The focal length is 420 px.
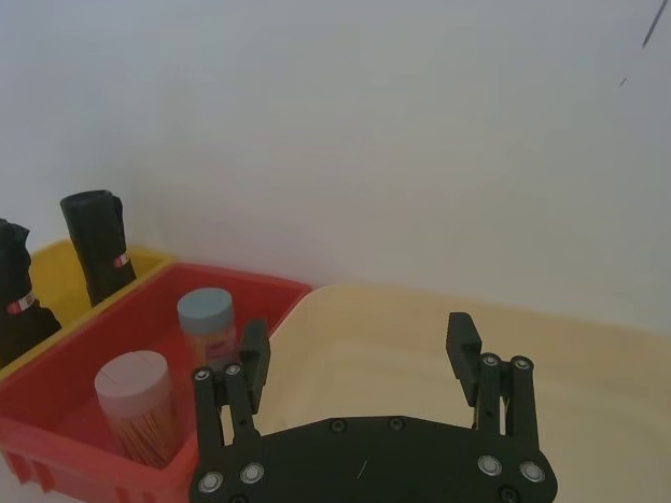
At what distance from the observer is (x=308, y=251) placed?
1.521 ft

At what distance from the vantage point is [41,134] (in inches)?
20.48

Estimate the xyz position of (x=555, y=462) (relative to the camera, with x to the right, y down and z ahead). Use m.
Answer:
(0.172, 0.166, 0.327)

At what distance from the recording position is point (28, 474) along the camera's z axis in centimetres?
31.4

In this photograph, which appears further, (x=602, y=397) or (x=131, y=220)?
(x=131, y=220)

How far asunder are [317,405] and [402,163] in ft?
0.772

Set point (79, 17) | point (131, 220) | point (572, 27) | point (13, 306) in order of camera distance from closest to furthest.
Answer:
point (572, 27) < point (13, 306) < point (79, 17) < point (131, 220)

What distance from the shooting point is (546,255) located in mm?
380

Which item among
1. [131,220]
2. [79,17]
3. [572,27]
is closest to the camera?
[572,27]

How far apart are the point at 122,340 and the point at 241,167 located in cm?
21.2

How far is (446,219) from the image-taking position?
0.400 m

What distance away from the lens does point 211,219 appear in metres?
0.485

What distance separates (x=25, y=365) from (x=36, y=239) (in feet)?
1.150

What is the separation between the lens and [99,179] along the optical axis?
519 mm

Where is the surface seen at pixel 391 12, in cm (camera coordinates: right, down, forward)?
(4.5, -19.2, 33.6)

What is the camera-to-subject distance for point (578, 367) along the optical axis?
389 mm

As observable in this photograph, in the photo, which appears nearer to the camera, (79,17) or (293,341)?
(293,341)

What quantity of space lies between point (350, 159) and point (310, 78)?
8.3cm

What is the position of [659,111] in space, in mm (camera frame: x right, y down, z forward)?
(235, -102, 300)

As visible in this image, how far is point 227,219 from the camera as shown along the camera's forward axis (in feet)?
1.570

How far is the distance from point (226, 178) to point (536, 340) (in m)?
0.353

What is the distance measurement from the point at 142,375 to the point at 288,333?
0.123 m
